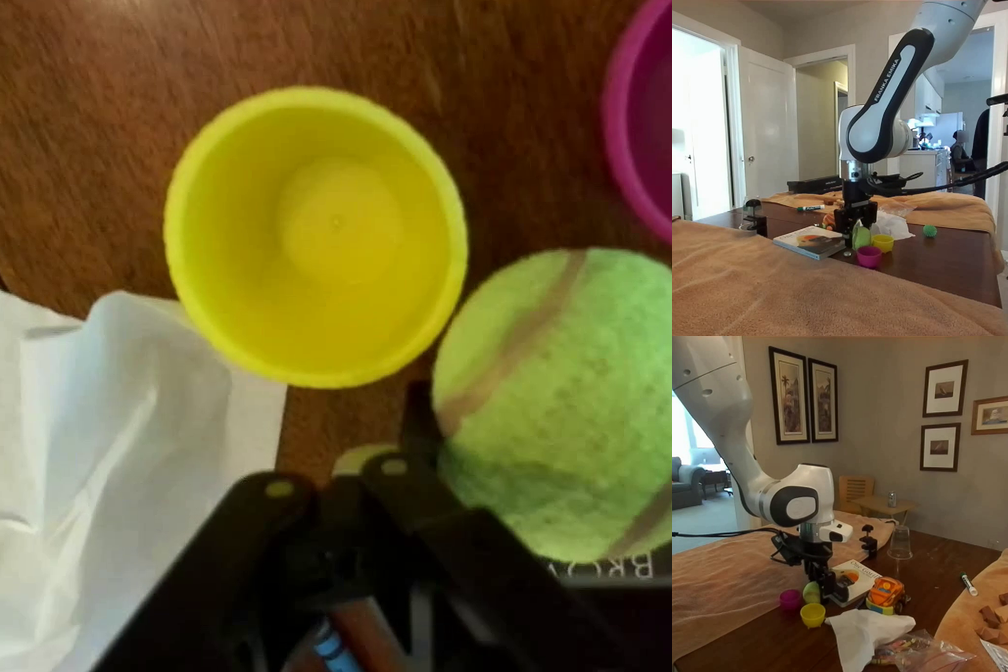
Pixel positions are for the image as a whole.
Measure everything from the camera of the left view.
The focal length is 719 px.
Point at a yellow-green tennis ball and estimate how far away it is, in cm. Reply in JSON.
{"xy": [593, 398], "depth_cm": 12.2}
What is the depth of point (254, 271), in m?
0.162
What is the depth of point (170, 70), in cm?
16.2
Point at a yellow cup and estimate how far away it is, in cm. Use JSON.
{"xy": [319, 235], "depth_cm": 17.1}
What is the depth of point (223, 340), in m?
0.147
